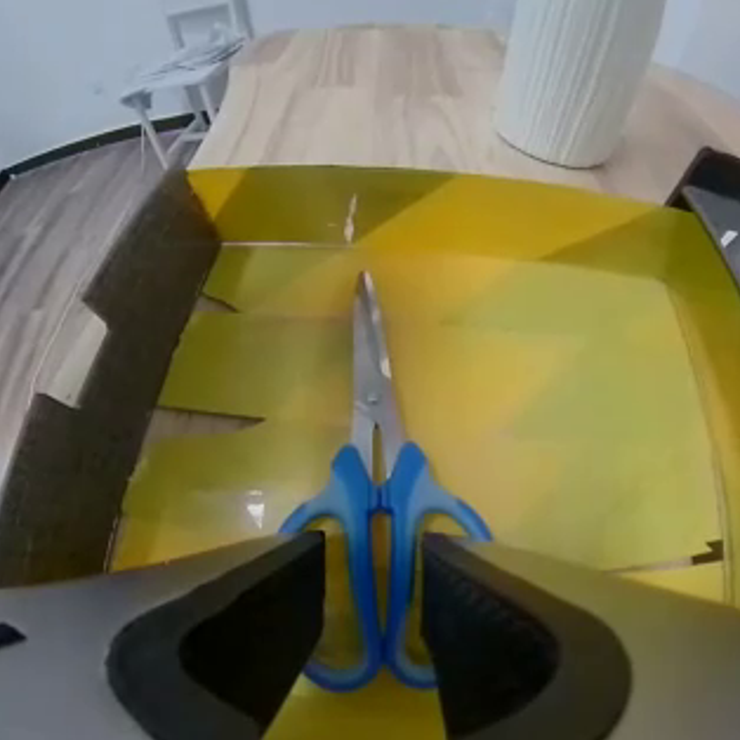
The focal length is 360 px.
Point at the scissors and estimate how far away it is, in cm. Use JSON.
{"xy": [354, 498], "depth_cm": 12.1}
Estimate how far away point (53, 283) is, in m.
1.16
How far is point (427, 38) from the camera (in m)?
0.35
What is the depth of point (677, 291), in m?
0.15
